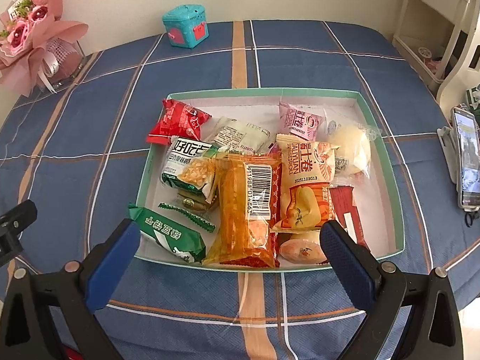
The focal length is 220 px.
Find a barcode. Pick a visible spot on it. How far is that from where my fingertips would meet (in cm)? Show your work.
Where the fingertips would meet: pixel (229, 216), depth ≈ 12.9 cm
Barcode: pixel (258, 174), depth ≈ 17.8 cm
Forward = object depth − fingertip depth = 17.8 − 12.9 = 4.9 cm
Right of the fingertips ≈ 2.4 cm
Down from the fingertips ≈ -2.2 cm
Straight-line distance = √(forward² + right² + down²) = √(4.9² + 2.4² + (-2.2)²) = 5.9 cm
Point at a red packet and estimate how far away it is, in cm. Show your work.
Location: (181, 120)
Edge pixels: (159, 119), (200, 137)
Apparent size = √((200 − 159)² + (137 − 119)²) = 45 px
Actual size ≈ 5.4 cm
Distance = focal length × actual size ÷ apparent size = 220 × 5.4 ÷ 45 = 26.4 cm
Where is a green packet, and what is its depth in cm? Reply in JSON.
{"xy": [185, 243], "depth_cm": 18.2}
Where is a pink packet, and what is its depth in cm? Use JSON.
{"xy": [301, 123], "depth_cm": 23.9}
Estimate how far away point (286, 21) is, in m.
0.468
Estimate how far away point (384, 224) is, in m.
0.196
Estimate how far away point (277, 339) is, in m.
0.153
